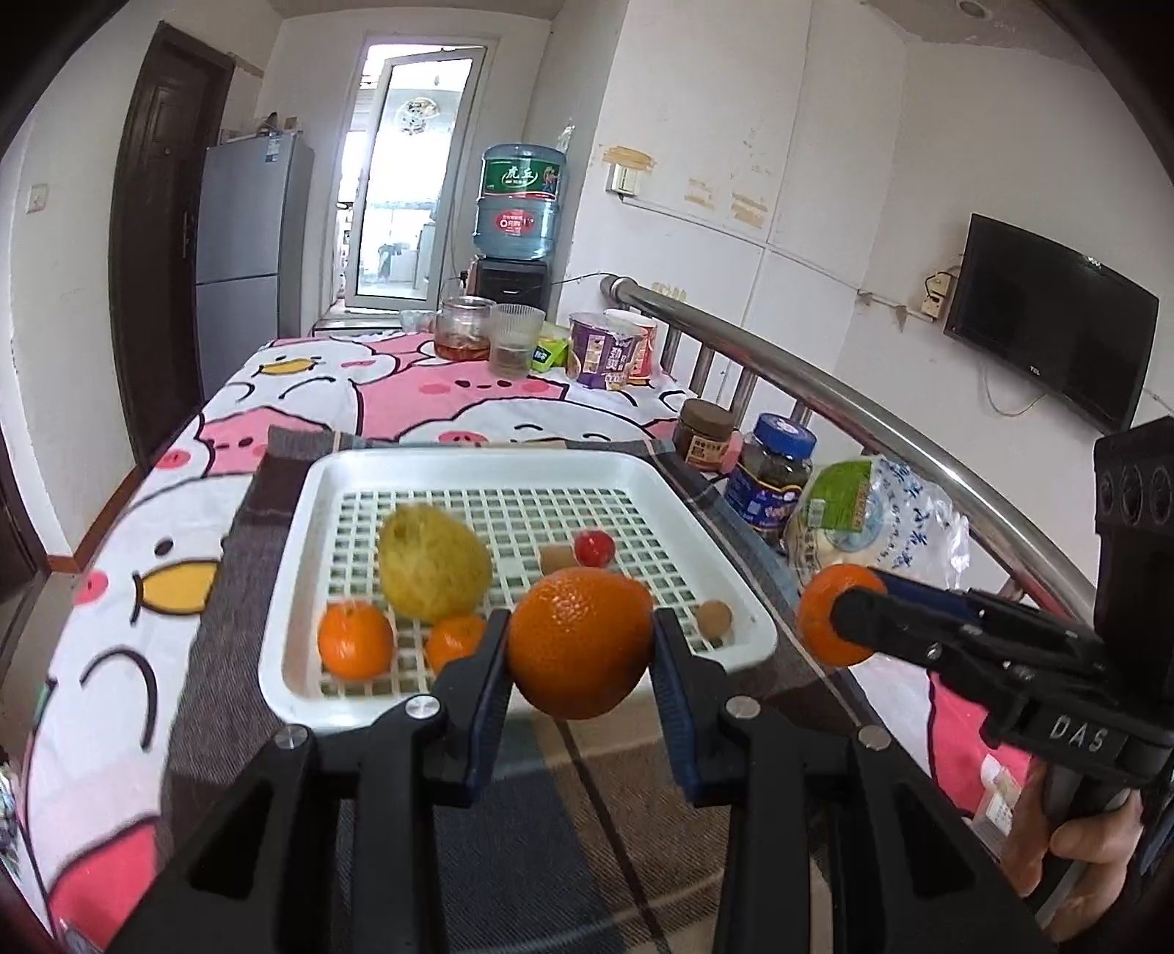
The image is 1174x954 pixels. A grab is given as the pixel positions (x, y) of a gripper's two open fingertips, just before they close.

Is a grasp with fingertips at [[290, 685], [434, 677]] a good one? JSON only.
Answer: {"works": false, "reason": "slips"}

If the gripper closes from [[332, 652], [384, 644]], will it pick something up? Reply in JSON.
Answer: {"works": false, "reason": "too_narrow"}

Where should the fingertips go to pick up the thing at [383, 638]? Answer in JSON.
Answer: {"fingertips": [[291, 653], [428, 643]]}

